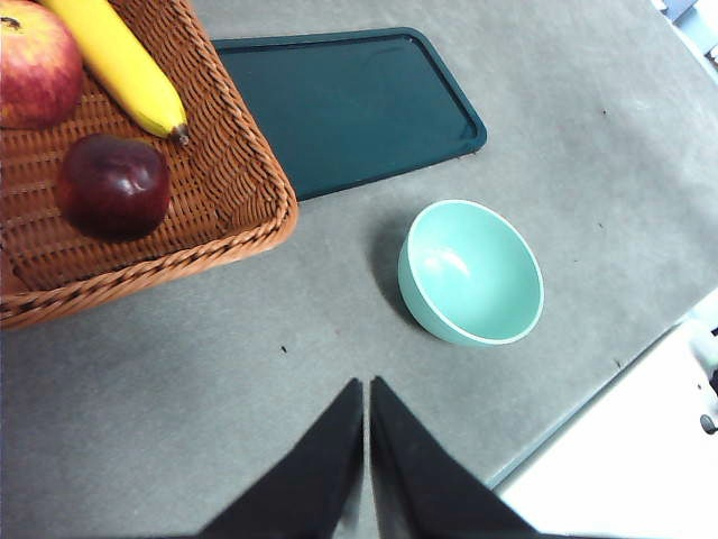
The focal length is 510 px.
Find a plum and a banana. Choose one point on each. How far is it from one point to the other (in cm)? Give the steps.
Plum: pixel (112, 185), depth ≈ 27.9 cm
Banana: pixel (121, 66), depth ≈ 34.1 cm
Gap in the image plane ≈ 9.3 cm
Depth gap = 34.1 - 27.9 = 6.2 cm
Total distance = √(gap in the image plane² + depth gap²) = √(9.3² + 6.2²) = 11.2 cm
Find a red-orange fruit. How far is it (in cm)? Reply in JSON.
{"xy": [37, 63], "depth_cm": 29.3}
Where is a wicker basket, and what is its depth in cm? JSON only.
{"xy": [242, 168], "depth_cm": 35.0}
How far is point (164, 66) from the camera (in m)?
0.379
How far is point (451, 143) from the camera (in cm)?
51.8
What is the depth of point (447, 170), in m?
0.503
